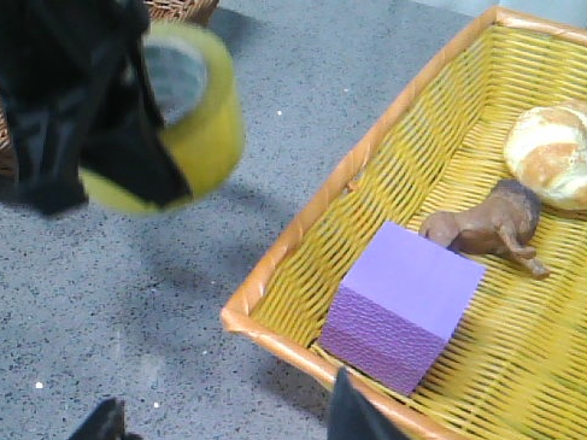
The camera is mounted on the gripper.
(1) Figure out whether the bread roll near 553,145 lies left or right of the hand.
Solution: Right
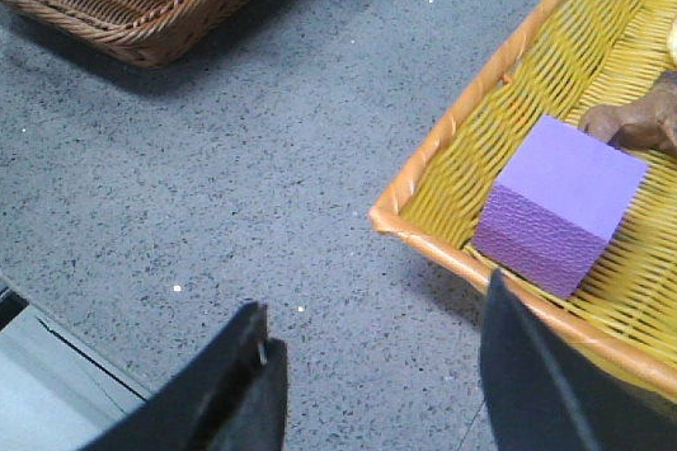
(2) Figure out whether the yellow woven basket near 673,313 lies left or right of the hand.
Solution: Right
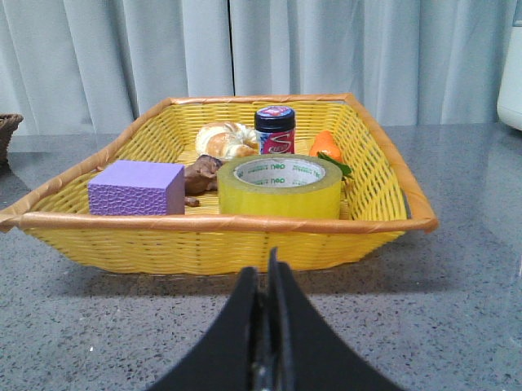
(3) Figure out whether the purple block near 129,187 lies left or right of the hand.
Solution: Left
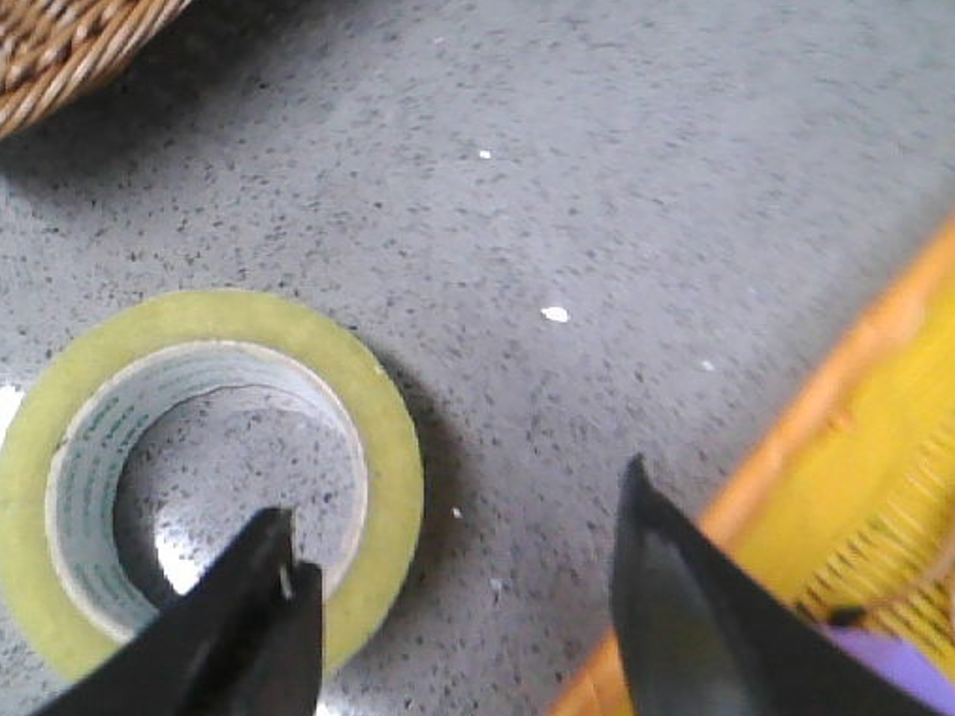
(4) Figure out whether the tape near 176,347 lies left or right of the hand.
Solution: Left
